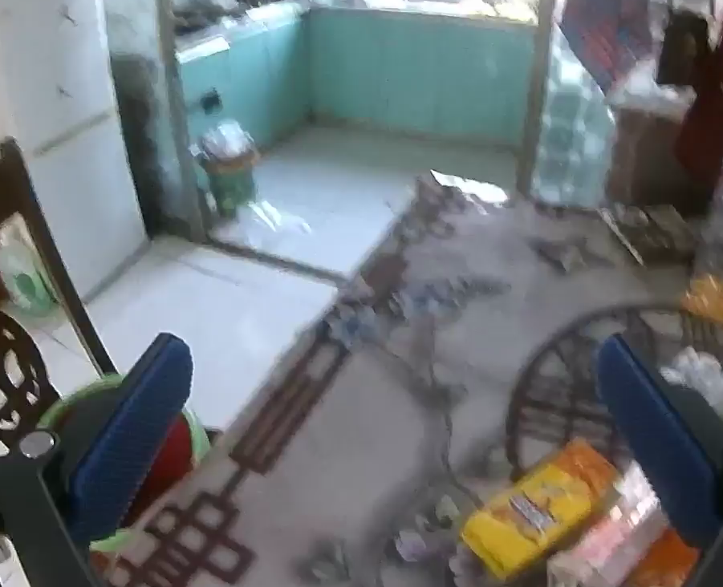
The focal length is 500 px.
lens-to-surface at [402, 49] distance: 2.51 metres
the surface at [243, 193]/the surface at [664, 524] farther from lens: the surface at [243, 193]
farther from viewpoint the surface at [485, 76] vs the surface at [447, 296]: the surface at [485, 76]
depth of the surface at [268, 42]: 2.32 metres
the surface at [449, 84] distance from lens: 2.54 metres
Distance (the surface at [664, 524], the surface at [447, 296]): 0.38 metres
Euclidean the surface at [449, 84]–the surface at [268, 42]: 1.03 metres
